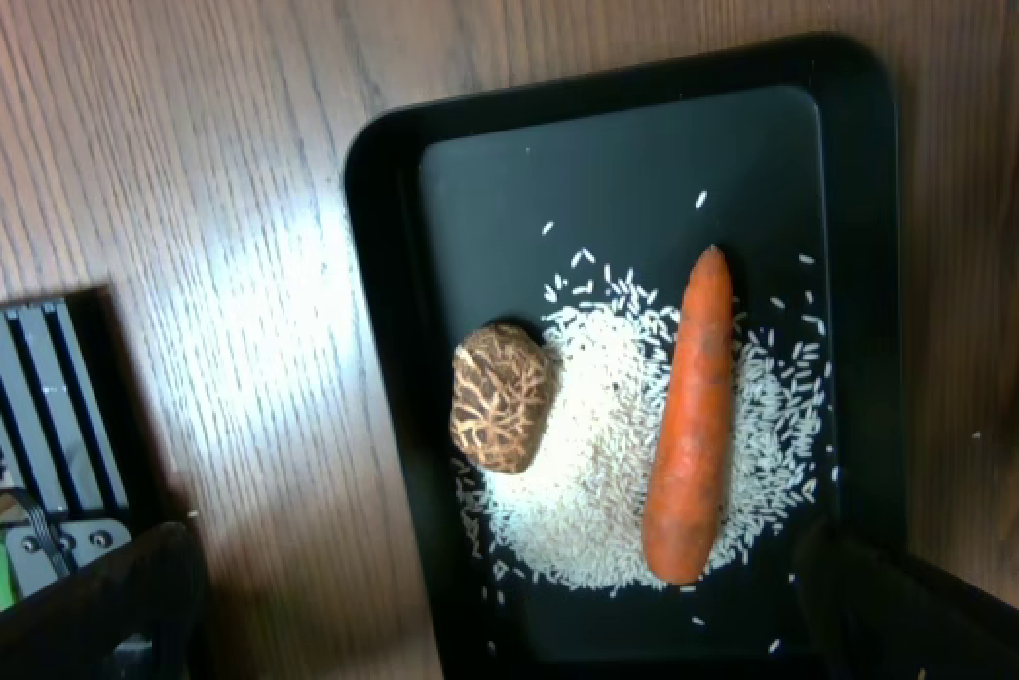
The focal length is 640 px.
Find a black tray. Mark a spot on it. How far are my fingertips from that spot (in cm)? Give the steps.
Where the fingertips would meet: at (493, 554), depth: about 9.5 cm
Black tray: at (760, 123), depth: about 23.9 cm
Forward = object depth - fingertip depth = 23.9 - 9.5 = 14.4 cm
Right of the fingertips: about 10.0 cm
Down from the fingertips: about -11.2 cm
Distance = sqrt(forward^2 + right^2 + down^2) = sqrt(14.4^2 + 10.0^2 + (-11.2)^2) = 20.8 cm
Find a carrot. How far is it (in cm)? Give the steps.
Location: (682, 488)
Edges: (672, 583), (714, 247)
Apparent span = sqrt((714 - 672)^2 + (583 - 247)^2) = 339 px
True span: about 13.8 cm
Distance = focal length * true span / apparent span = 640 * 13.8 / 339 = 26.1 cm
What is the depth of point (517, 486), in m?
0.286
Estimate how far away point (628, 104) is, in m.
0.238
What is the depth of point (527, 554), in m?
0.296
